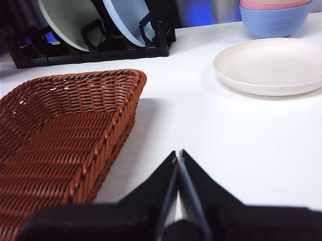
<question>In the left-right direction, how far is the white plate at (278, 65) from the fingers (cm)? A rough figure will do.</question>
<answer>17 cm to the right</answer>
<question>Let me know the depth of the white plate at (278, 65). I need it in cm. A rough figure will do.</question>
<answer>43 cm</answer>
